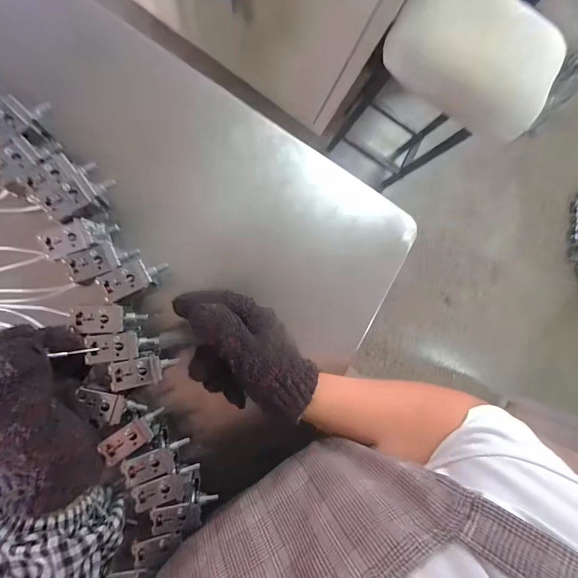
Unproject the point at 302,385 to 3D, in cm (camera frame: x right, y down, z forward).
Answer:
(1.1, 8.0, 27.2)

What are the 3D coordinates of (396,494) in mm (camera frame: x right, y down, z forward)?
(72, 136, 217)

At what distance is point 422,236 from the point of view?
4.857ft

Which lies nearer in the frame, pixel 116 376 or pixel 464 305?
pixel 116 376

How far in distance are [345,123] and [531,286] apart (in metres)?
1.388

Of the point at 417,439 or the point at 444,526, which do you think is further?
the point at 417,439

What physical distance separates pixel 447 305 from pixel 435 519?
1.475 m

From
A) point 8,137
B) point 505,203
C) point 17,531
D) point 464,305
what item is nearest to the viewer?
point 17,531

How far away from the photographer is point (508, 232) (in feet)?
5.568

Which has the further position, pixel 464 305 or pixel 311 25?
pixel 464 305

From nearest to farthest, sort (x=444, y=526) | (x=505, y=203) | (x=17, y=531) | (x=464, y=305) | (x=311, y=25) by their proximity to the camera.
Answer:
(x=444, y=526), (x=17, y=531), (x=311, y=25), (x=464, y=305), (x=505, y=203)

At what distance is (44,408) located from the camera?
0.220m

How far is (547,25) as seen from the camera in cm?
72.7

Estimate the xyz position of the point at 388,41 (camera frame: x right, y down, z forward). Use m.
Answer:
(0.228, -0.566, 0.750)

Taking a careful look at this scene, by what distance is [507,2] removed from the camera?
0.723 meters

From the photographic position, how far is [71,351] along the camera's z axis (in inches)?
9.94

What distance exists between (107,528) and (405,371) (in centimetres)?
136.1

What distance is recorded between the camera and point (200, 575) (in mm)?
223

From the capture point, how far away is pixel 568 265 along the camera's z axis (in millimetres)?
1676

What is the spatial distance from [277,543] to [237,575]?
0.100 feet

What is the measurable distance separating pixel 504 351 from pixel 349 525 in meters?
1.581

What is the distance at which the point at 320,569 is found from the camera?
0.197m

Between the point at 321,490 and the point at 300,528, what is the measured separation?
0.093 ft
